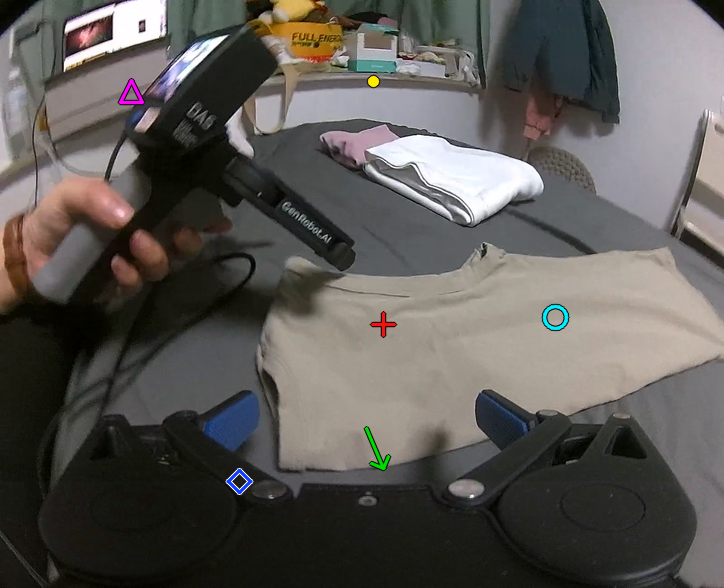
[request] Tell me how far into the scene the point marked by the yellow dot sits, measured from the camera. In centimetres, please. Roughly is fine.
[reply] 87 cm
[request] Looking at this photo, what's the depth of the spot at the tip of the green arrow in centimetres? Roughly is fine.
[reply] 17 cm
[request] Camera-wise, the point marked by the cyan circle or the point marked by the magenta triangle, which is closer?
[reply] The point marked by the cyan circle
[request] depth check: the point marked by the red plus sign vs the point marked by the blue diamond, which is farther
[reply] The point marked by the red plus sign
